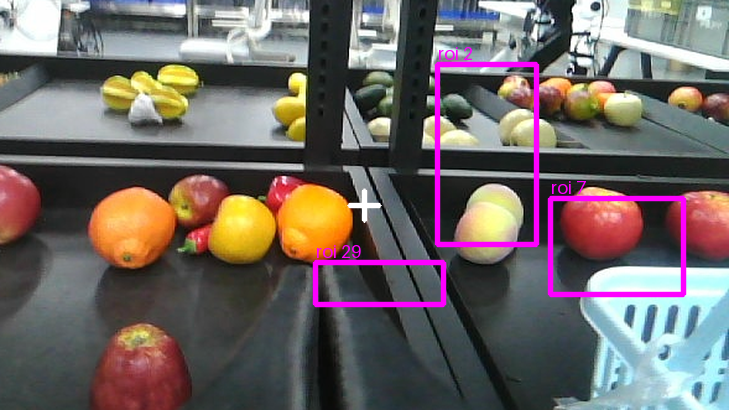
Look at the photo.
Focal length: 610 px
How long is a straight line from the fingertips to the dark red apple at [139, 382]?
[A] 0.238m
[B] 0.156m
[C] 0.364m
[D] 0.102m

[C]

